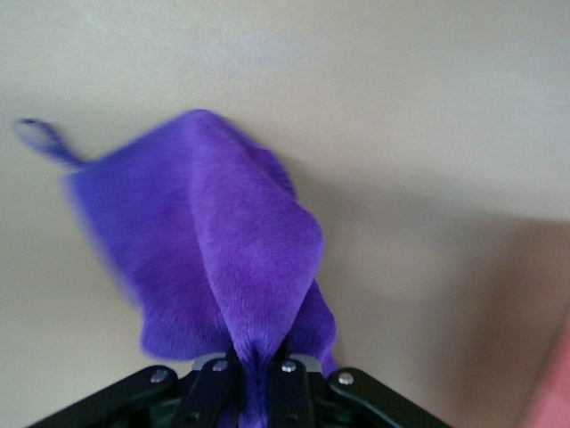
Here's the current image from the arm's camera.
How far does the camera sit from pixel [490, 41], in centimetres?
Pixel [490, 41] sits 18.1 centimetres from the camera.
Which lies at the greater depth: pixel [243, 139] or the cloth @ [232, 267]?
Between pixel [243, 139] and the cloth @ [232, 267], the one lying at greater depth is pixel [243, 139].
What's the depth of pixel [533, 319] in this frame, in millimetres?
Relative to the camera, pixel [533, 319] sits at a depth of 229 millimetres.
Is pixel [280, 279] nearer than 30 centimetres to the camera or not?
yep
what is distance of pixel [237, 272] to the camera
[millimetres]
Pixel [237, 272] appears at a camera distance of 138 millimetres.
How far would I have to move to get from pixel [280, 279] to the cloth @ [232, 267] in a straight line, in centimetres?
From pixel [280, 279] to the cloth @ [232, 267] it is 2.0 centimetres.
